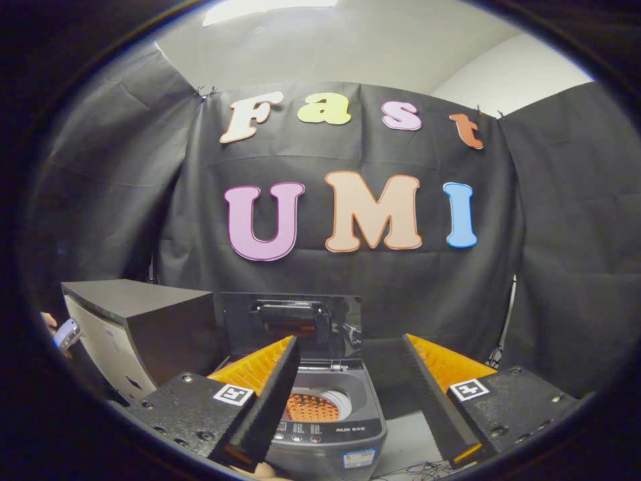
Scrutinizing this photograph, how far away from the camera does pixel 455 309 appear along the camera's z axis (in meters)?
0.65

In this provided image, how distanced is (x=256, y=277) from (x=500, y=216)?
97.6 centimetres

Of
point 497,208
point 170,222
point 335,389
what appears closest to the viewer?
point 335,389

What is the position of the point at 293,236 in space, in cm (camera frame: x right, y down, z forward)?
(-8.8, -1.4, 70.7)

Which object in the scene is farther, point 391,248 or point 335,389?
point 391,248

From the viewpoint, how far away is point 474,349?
0.64 meters

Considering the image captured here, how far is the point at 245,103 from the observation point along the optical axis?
2.559 ft

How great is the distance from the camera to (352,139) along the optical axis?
0.73 m

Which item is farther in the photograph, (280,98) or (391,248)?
(280,98)

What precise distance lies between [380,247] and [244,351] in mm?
540

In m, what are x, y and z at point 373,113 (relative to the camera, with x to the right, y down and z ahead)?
(0.193, -0.607, 0.740)

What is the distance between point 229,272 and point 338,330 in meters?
0.48

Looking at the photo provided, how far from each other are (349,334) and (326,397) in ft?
0.69

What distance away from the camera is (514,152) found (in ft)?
2.20

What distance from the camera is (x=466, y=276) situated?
659 millimetres

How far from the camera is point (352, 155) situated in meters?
0.72

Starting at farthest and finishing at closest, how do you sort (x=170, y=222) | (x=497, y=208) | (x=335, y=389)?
1. (x=170, y=222)
2. (x=497, y=208)
3. (x=335, y=389)

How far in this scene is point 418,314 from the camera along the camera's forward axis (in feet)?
2.19

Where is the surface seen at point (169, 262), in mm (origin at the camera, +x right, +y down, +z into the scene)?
(-619, 92, 727)

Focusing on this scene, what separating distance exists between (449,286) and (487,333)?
36.0cm

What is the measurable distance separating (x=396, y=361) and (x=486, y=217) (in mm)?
723

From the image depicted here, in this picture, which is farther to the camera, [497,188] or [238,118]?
[238,118]

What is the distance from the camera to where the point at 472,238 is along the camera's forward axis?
2.175 feet
